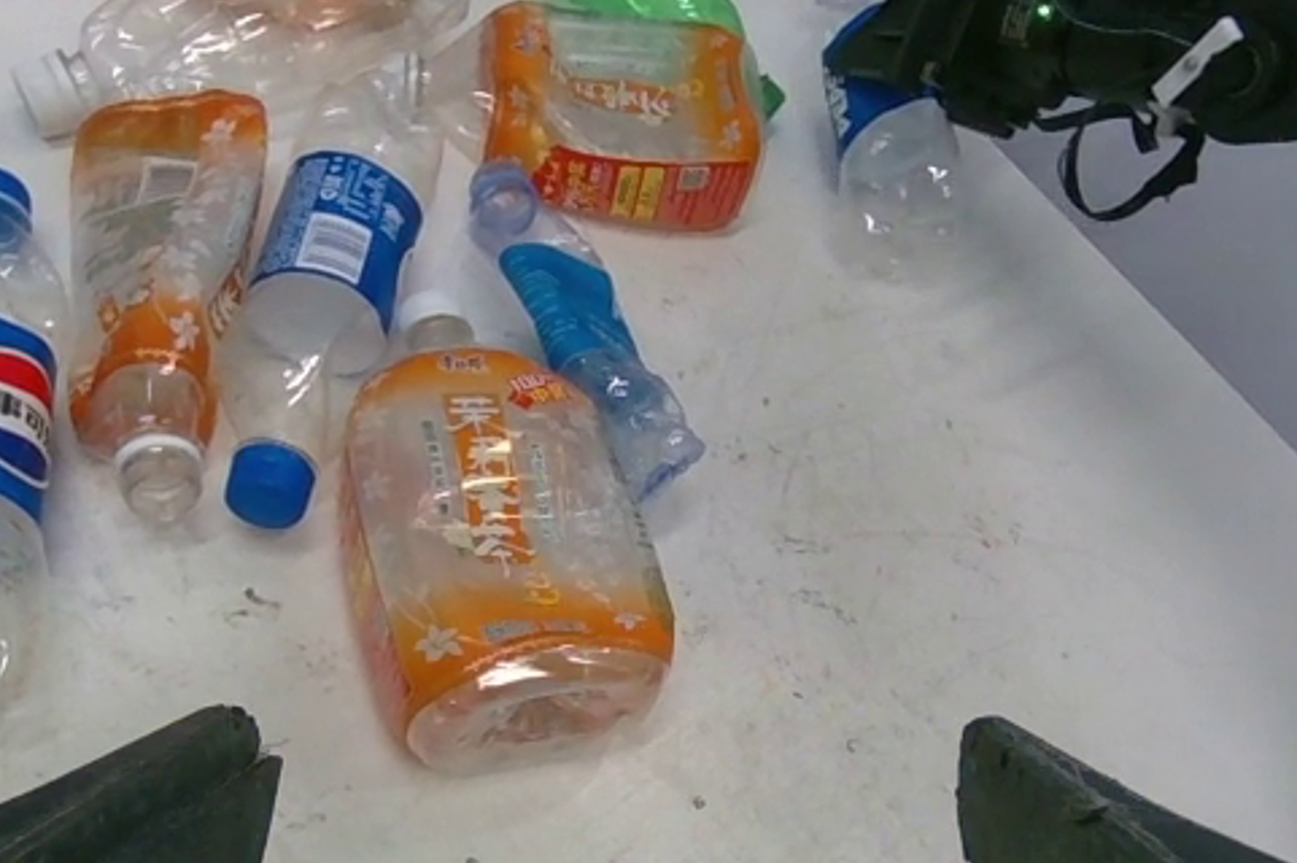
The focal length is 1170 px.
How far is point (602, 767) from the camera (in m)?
0.456
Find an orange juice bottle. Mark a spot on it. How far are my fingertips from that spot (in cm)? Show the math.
Where the fingertips would meet: at (606, 735), depth: about 14.9 cm
Orange juice bottle: at (513, 616), depth: about 39.4 cm
Ahead = object depth - fingertip depth = 39.4 - 14.9 = 24.5 cm
Right of the fingertips: about -4.0 cm
Down from the fingertips: about -1.2 cm
Straight-line distance = sqrt(ahead^2 + right^2 + down^2) = sqrt(24.5^2 + (-4.0)^2 + (-1.2)^2) = 24.9 cm
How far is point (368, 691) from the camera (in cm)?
43.9
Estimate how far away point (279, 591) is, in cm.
44.8
